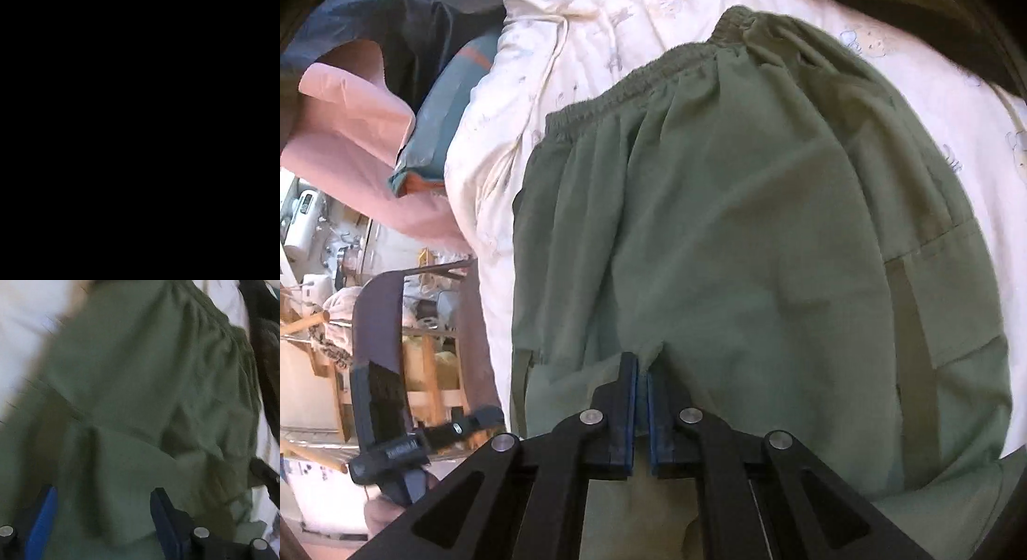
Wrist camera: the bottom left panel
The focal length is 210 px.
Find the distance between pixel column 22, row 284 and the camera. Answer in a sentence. I'd estimate 0.130 m.
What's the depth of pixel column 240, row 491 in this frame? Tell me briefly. Looks like 0.315 m.
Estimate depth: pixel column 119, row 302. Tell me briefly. 0.179 m.
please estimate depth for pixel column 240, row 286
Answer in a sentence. That's 0.490 m.
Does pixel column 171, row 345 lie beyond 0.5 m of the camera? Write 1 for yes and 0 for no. 0
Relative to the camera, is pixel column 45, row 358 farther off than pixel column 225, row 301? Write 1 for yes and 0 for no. 0
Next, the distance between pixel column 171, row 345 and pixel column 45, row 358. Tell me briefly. Somewhere around 0.143 m.
